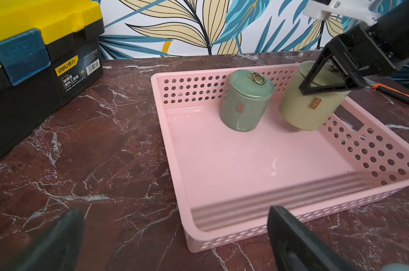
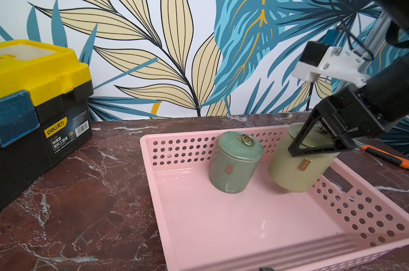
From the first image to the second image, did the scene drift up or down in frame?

down

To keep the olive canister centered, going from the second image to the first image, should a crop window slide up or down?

up

